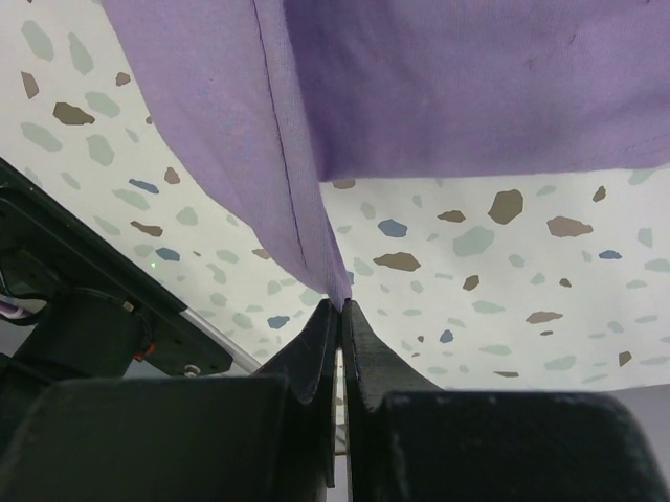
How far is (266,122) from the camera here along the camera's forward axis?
14.7cm

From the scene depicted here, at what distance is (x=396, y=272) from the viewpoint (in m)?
0.246

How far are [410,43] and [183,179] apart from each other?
0.133 meters

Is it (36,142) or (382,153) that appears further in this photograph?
(36,142)

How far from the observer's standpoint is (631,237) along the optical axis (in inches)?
8.04

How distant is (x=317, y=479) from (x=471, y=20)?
0.152 m

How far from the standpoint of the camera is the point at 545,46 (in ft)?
0.490

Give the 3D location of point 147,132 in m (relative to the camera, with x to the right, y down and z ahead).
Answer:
(-0.096, -0.061, 0.199)

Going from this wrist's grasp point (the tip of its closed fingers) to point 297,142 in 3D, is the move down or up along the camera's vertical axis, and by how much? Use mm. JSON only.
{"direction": "up", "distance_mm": 58}

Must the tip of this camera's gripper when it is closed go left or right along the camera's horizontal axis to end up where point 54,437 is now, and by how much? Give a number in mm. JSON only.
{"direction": "left", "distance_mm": 20}

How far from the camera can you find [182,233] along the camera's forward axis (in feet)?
0.811

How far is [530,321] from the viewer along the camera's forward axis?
261 mm

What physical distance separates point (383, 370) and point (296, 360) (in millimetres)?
19

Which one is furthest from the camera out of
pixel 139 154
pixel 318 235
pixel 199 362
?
pixel 199 362

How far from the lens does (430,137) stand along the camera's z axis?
18.0cm

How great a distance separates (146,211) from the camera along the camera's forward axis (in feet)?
0.781

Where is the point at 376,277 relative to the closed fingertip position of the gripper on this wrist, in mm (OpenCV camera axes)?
(22, -6, 103)

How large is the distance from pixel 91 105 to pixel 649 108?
24.1 centimetres

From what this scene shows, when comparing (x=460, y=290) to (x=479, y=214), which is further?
(x=460, y=290)

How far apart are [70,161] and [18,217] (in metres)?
0.056

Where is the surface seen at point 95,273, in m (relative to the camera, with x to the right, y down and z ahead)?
(-0.162, 0.010, 0.268)

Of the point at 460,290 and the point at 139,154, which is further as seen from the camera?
the point at 460,290

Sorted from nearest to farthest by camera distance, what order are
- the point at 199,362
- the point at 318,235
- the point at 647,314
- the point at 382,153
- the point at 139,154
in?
the point at 318,235 → the point at 382,153 → the point at 139,154 → the point at 647,314 → the point at 199,362

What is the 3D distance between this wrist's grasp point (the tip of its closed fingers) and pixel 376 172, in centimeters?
7.7

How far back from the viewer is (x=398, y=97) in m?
0.170

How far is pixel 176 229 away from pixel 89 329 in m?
0.087

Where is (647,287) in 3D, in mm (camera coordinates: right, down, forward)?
(169, 16, 226)
